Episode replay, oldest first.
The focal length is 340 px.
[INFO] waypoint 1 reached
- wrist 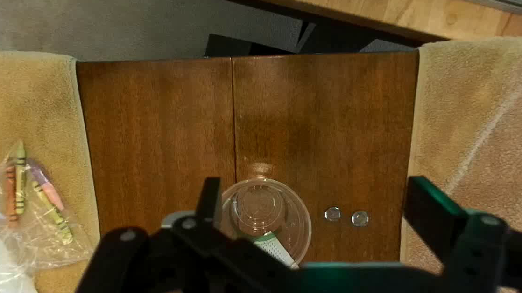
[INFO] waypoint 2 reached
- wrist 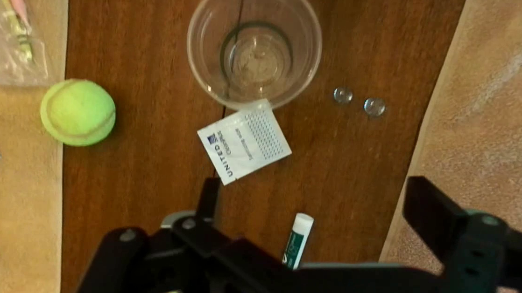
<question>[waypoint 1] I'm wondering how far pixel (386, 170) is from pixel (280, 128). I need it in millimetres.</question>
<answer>139</answer>
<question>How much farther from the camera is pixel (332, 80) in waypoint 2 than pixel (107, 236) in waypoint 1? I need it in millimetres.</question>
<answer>242</answer>
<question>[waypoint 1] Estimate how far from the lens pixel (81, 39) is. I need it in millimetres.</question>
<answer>1168</answer>
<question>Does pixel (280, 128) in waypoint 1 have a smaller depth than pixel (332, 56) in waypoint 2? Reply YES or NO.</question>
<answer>NO</answer>
